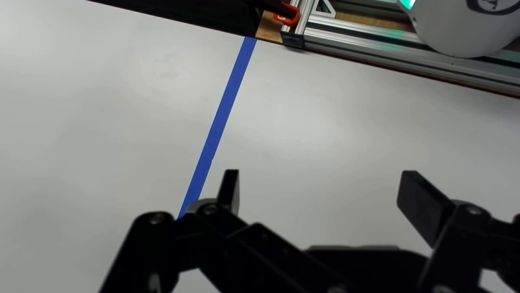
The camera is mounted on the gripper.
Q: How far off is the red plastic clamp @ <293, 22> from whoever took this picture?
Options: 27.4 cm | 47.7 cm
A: 47.7 cm
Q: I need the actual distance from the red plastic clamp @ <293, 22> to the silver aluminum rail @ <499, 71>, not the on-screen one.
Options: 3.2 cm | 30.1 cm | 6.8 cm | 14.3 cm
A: 30.1 cm
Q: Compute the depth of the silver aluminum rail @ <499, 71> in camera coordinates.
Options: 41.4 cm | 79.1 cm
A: 41.4 cm
